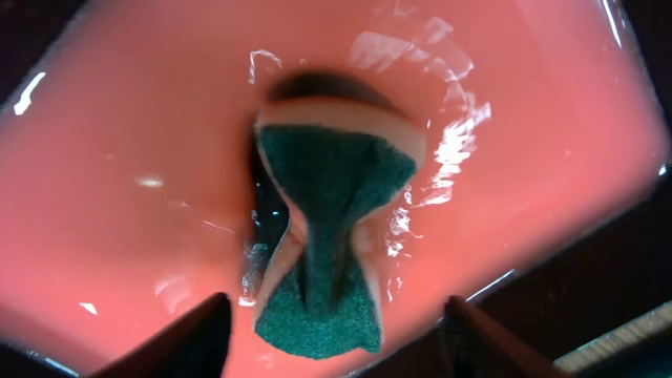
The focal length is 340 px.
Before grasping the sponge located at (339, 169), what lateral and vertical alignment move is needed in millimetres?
2 mm to the right and 36 mm up should do it.
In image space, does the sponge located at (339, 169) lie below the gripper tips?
No.
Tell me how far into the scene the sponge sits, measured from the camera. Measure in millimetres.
I'd estimate 94 mm.
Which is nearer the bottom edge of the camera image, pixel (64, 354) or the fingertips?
Pixel (64, 354) is closer to the bottom edge than the fingertips.
